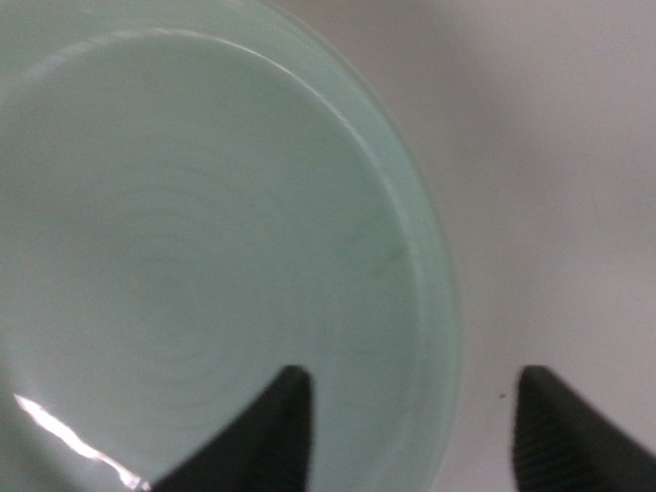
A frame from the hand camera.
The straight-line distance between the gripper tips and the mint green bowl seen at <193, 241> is 10.8 cm.
